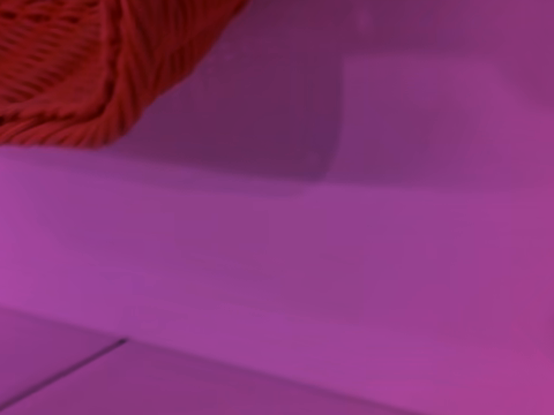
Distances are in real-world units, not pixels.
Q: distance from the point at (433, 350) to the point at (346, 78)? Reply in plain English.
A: Around 11.2 cm, point to point.
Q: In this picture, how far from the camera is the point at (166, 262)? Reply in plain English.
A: Looks like 35.6 cm.
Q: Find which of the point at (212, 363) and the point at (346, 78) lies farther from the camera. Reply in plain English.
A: The farther one is the point at (212, 363).
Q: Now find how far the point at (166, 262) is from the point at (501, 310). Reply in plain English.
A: Roughly 17.0 cm.
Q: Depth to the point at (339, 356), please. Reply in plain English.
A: Depth: 30.5 cm.
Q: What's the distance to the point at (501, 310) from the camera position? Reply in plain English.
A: Around 25.8 cm.
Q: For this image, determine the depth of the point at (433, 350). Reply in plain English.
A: 27.8 cm or so.
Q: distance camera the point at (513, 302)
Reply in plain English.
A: I'd estimate 25.4 cm.
